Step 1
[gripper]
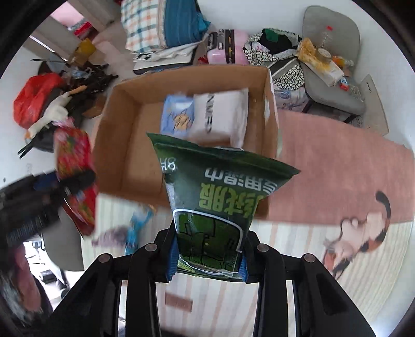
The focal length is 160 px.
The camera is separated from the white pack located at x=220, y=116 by 10in.
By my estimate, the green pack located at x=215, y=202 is 3in from the camera.
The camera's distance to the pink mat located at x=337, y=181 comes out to 10in.
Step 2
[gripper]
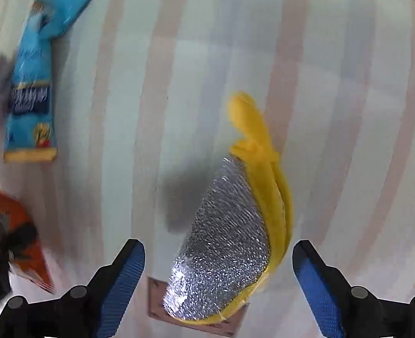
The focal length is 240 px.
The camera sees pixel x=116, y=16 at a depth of 5in.
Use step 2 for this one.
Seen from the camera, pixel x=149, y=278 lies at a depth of 7in.
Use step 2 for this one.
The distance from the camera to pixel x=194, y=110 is 5in.
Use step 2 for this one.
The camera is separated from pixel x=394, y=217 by 5in.
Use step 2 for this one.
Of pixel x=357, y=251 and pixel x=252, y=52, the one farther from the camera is pixel x=357, y=251.
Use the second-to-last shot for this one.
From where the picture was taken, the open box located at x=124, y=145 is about 14in away.
